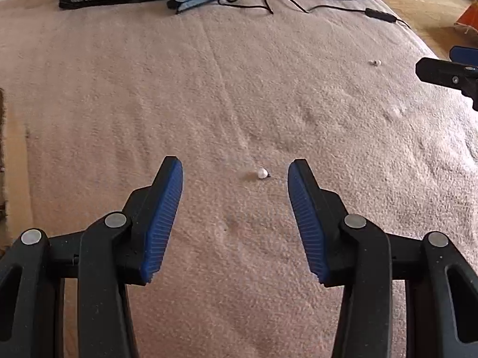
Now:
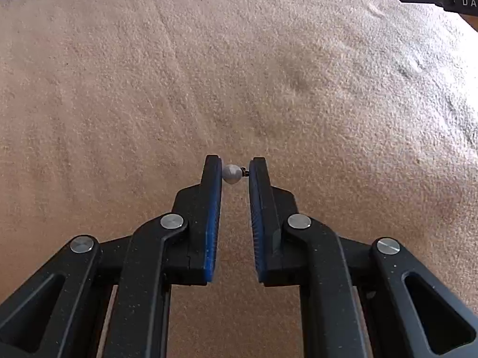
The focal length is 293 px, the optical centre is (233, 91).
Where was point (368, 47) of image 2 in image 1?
[362, 96]
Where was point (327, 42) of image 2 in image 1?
[332, 89]
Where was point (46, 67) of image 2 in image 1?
[126, 80]
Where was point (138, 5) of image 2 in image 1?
[196, 43]
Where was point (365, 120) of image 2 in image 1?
[350, 147]
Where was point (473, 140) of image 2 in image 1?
[435, 172]
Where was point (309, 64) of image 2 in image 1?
[317, 104]
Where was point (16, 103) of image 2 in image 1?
[101, 103]
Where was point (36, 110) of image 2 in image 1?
[120, 110]
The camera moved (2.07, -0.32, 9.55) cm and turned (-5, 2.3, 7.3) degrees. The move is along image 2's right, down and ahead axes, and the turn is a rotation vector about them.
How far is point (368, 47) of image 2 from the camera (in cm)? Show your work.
In image 1: (362, 96)
Lens distortion: too large to triangulate
Depth by eye ≈ 24.9 cm
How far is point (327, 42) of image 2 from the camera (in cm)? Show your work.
In image 1: (332, 89)
Lens distortion: too large to triangulate
Depth by eye ≈ 24.7 cm
